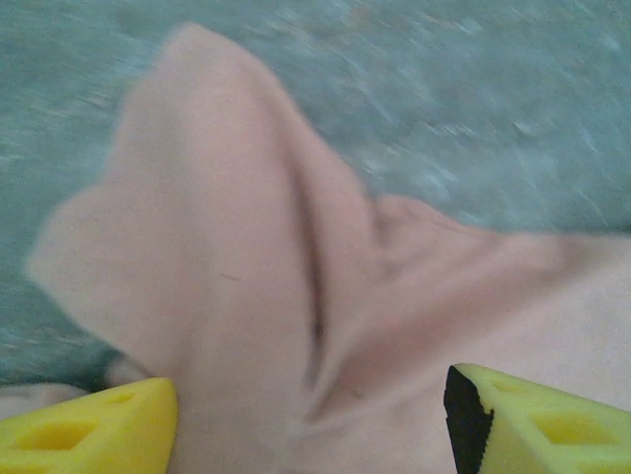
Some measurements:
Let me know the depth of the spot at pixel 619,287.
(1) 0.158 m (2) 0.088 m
(1) 0.158 m
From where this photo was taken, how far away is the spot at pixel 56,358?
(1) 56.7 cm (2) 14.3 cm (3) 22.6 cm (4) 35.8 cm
(2) 14.3 cm
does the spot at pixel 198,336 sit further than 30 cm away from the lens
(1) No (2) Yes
(1) No
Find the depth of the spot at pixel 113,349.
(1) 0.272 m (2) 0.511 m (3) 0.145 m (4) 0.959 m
(3) 0.145 m
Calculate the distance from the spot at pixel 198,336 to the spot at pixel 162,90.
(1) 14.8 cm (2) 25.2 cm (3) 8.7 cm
(3) 8.7 cm
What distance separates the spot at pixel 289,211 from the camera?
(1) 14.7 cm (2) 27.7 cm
(1) 14.7 cm
